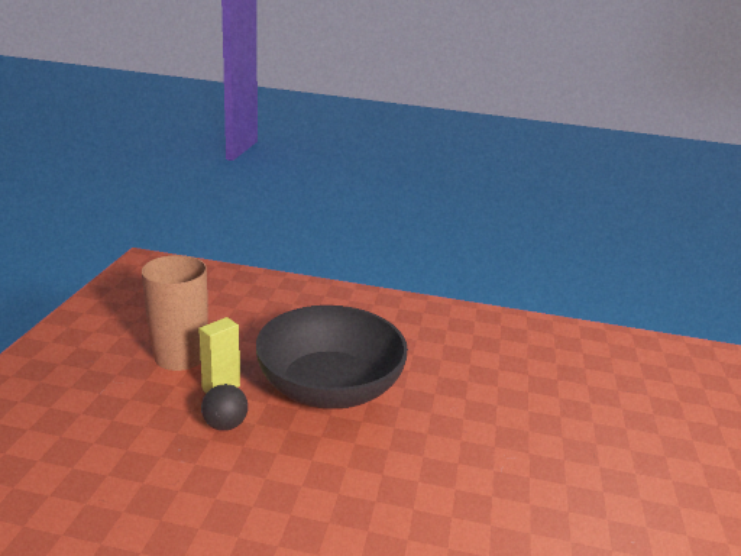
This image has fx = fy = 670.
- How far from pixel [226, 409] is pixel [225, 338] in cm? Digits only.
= 7.4
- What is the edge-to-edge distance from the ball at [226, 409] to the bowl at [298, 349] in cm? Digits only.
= 2.8
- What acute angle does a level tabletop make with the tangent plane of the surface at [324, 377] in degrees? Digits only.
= 0
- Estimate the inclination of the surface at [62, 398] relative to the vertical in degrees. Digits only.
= 90
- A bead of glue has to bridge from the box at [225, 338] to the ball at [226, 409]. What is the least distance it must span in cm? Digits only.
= 2.0
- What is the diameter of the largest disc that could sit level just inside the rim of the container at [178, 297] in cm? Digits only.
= 6.1
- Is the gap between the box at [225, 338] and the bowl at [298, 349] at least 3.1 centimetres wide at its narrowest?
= no
